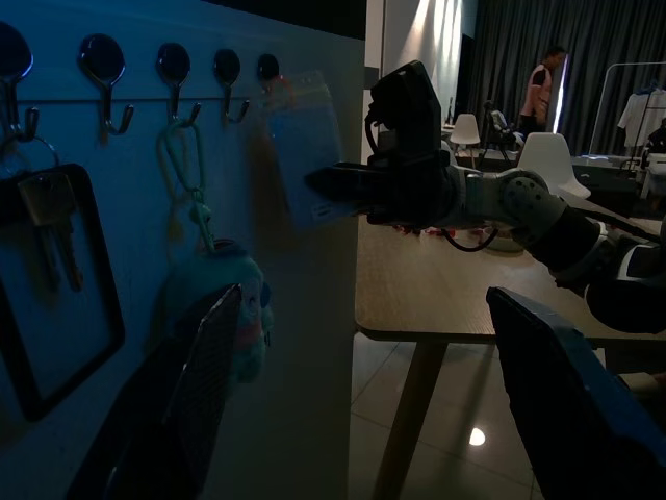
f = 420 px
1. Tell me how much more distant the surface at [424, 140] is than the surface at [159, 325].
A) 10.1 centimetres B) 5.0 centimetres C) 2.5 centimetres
A)
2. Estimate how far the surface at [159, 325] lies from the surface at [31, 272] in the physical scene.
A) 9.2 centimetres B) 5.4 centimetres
A)
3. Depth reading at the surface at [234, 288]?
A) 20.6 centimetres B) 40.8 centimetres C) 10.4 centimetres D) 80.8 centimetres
C)
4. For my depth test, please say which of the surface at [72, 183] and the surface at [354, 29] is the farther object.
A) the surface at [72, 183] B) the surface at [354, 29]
B)
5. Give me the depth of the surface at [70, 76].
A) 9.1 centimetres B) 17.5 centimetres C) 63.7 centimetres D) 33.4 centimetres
B)
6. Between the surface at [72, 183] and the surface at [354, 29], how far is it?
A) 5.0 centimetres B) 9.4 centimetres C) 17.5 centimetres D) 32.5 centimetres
D)
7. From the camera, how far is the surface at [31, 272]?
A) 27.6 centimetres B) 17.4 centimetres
B)
